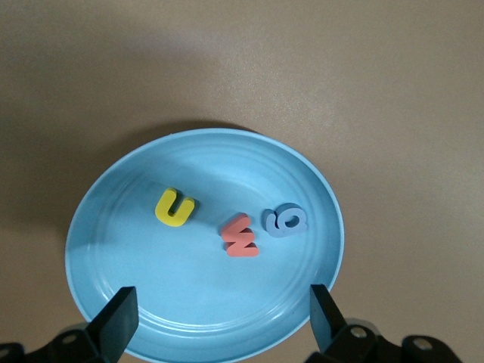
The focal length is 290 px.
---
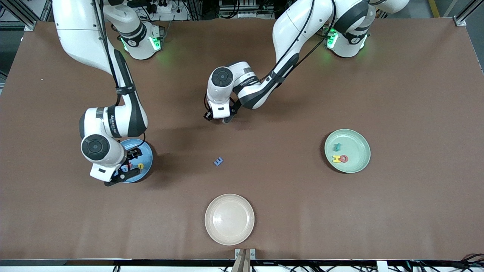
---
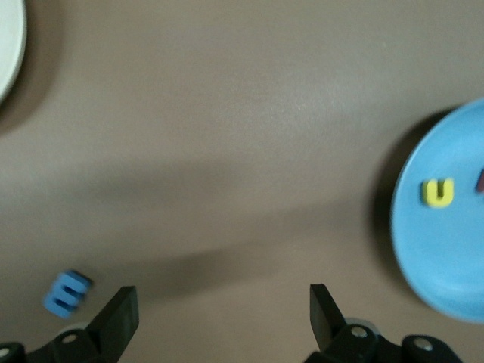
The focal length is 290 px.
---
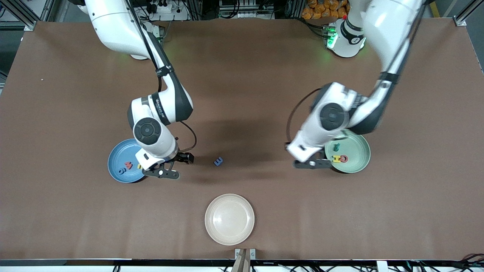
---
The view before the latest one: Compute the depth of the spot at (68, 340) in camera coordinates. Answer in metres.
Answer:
0.102 metres.
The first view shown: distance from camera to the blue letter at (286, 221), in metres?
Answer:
0.228 metres.
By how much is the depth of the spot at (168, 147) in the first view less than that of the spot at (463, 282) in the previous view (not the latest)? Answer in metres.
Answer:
0.088 metres.
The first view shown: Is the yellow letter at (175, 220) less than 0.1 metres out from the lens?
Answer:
No.
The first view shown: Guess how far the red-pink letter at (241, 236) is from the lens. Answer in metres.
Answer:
0.225 metres.
